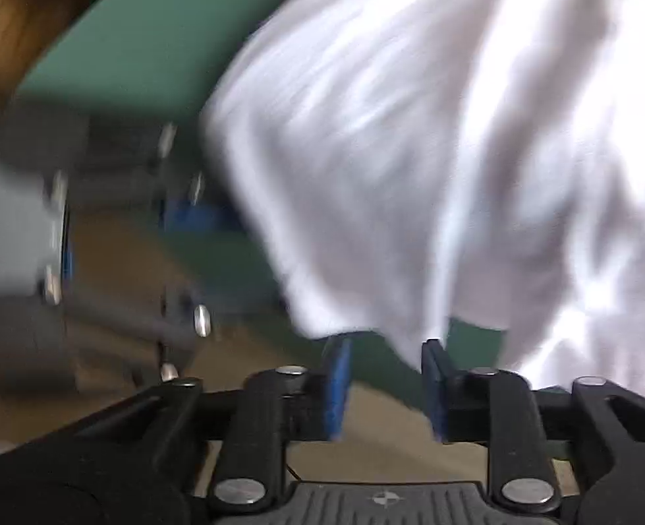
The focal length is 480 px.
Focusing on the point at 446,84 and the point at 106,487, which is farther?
the point at 446,84

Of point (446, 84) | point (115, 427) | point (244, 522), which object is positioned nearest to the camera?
point (244, 522)

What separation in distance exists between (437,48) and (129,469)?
13.4 centimetres

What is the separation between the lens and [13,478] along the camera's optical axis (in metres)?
0.056

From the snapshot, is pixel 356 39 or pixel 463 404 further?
pixel 356 39

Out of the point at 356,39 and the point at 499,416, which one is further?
the point at 356,39

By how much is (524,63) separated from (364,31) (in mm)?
54

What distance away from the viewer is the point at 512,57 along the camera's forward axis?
0.125m

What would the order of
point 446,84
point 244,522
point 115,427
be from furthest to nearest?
point 446,84 > point 115,427 > point 244,522

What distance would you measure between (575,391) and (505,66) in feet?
0.305

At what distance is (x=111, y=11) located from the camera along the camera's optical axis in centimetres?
28.7

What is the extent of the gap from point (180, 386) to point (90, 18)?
0.325m

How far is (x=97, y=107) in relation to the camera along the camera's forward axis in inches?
8.17

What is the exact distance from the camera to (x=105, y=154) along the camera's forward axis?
182 mm

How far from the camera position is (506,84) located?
0.122m

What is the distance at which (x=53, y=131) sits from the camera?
0.205 meters

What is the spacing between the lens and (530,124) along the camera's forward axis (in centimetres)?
11.3

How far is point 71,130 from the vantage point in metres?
0.201

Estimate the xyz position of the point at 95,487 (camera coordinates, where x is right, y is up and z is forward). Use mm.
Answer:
(-32, -31, 57)

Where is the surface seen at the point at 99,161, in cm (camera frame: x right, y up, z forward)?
(-9.3, 3.9, 18.2)

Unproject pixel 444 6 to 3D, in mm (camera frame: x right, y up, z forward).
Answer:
(39, 84, 141)

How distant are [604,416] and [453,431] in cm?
2.9
